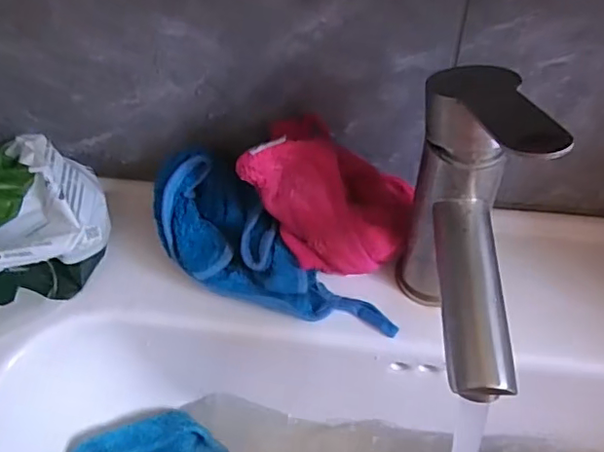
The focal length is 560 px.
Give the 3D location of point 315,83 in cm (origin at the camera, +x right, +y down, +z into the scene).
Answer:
(0.8, -9.2, 36.0)

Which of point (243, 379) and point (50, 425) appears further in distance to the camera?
point (243, 379)

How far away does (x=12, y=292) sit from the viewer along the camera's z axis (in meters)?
0.39

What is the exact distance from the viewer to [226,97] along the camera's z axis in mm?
378

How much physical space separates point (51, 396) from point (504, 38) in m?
0.38

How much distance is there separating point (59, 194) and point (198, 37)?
0.430 ft

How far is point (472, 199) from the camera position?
11.73 inches

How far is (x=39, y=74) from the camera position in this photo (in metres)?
0.38

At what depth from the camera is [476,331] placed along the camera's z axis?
0.26 metres

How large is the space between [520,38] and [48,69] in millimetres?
300

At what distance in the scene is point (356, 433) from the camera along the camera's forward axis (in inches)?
17.53

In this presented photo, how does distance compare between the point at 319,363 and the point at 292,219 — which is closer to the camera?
the point at 292,219

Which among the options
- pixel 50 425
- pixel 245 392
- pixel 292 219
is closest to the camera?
pixel 292 219

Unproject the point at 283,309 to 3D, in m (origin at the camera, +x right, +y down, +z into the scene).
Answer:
(-0.012, 0.057, 0.381)

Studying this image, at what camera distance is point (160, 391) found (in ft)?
1.50

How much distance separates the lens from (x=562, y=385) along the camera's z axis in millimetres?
435

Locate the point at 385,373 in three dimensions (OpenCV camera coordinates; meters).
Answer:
(0.067, 0.119, 0.453)

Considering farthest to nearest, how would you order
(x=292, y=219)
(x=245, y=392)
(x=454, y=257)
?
(x=245, y=392) → (x=292, y=219) → (x=454, y=257)

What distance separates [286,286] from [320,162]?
0.09 m

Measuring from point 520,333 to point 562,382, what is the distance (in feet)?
0.15

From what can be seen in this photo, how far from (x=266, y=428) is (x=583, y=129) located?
321 millimetres

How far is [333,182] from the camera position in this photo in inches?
13.90

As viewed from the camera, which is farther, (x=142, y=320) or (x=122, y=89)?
(x=142, y=320)
